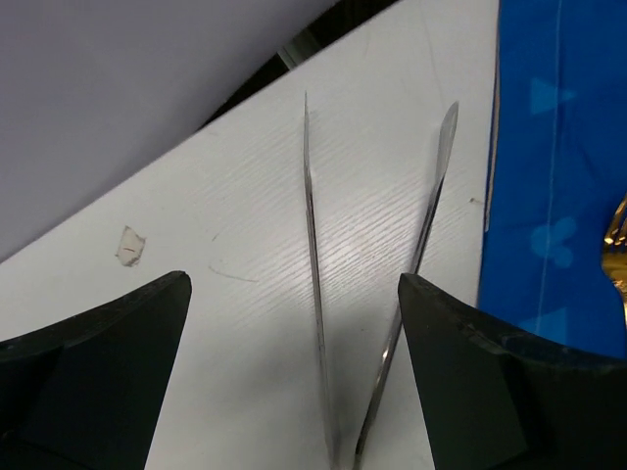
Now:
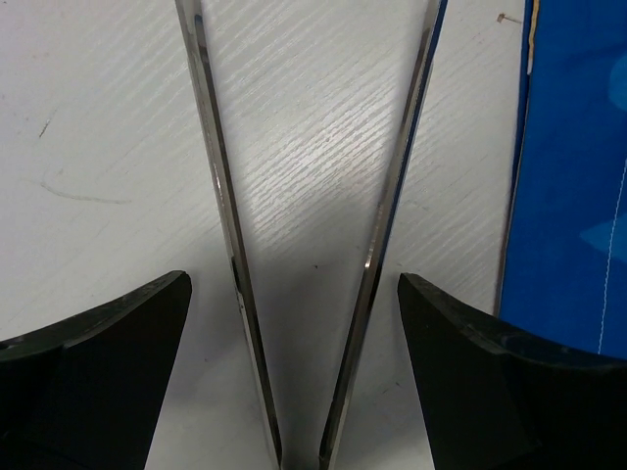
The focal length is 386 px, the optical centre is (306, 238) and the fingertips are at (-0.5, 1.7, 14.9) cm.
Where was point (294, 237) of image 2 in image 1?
[350, 310]
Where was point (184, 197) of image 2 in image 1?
[290, 281]
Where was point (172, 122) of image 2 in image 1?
[288, 236]
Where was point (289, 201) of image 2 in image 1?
[349, 289]
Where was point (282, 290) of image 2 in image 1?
[341, 340]
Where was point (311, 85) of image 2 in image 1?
[367, 226]
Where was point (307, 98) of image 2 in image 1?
[364, 233]
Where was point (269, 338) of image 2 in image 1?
[331, 366]
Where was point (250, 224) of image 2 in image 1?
[326, 300]
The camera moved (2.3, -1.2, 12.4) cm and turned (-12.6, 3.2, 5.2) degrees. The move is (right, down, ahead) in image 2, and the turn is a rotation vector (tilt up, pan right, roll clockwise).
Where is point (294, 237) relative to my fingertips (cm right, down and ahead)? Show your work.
Match in image 1: (350, 310)
Lens distortion: small
Without the rotation = (350, 310) rotated by (12.6, -3.2, -5.2) degrees = (330, 221)
Disparity in x = 330 - 294 = 36 px
Pixels from centre = 330 - 306 = 24 px
Depth = (focal length · move right - pixels from centre · move ahead) / disparity = (386 · 2.3 - 24 · 12.4) / 36 = (887.8 - 297.6) / 36 = 590.2 / 36 = 16.4 cm
Right of the camera = (x - centre x) · depth / focal length = (294 - 306) · 16.4 / 386 = -0.5 cm
Down from the camera = (y - centre y) · depth / focal length = (237 - 238) · 16.4 / 386 = 0.0 cm
From the fingertips = (right, down, depth) - fingertips = (-0.5, 0.0, 16.4) - (-0.5, 1.7, 14.9) = (0.0, -1.7, 1.5) cm
Would closing now pinch that exact spot? no
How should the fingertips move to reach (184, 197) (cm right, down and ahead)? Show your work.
Match in image 1: (290, 281)
Lens distortion: small
Without the rotation = (290, 281) rotated by (12.6, -3.2, -5.2) degrees = (268, 198)
Disparity in x = 268 - 184 = 84 px
Pixels from centre = 268 - 306 = -38 px
Depth = (focal length · move right - pixels from centre · move ahead) / disparity = (386 · 2.3 - (-38) · 12.4) / 84 = (887.8 - (-471.2)) / 84 = 1359 / 84 = 16.2 cm
Right of the camera = (x - centre x) · depth / focal length = (184 - 306) · 16.2 / 386 = -5.1 cm
Down from the camera = (y - centre y) · depth / focal length = (197 - 238) · 16.2 / 386 = -1.7 cm
From the fingertips = (right, down, depth) - fingertips = (-5.1, -1.7, 16.2) - (-0.5, 1.7, 14.9) = (-4.6, -3.4, 1.3) cm
Would closing now pinch that exact spot? no
